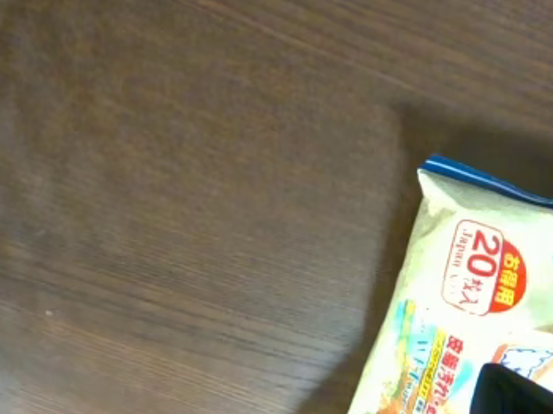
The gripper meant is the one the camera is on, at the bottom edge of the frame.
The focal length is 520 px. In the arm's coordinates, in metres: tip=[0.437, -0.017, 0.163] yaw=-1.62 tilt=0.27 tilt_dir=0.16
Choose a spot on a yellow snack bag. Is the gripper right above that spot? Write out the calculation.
Yellow snack bag: at (544, 283)
Where the gripper would land: (241, 217)
Offset right in the picture ≈ 0.129 m
Offset up in the picture ≈ -0.017 m
Picture right, in the arm's axes = (cos(yaw), sin(yaw)) = (cos(-1.62), sin(-1.62)) = (-0.049, -0.999)
Picture up, in the arm's axes = (-sin(yaw), cos(yaw)) = (0.999, -0.049)
Move = offset right × picture right + offset up × picture up = 0.129 × (-0.049, -0.999) + (-0.017) × (0.999, -0.049) = (-0.023, -0.128) m
Goal = tip + move = (0.437, -0.017) + (-0.023, -0.128) = (0.414, -0.145) m
Length of the move = √((-0.023)² + (-0.128)²) = 0.130 m
Lined up (within 0.02 m)? 0.130 ≥ 0.02, so no
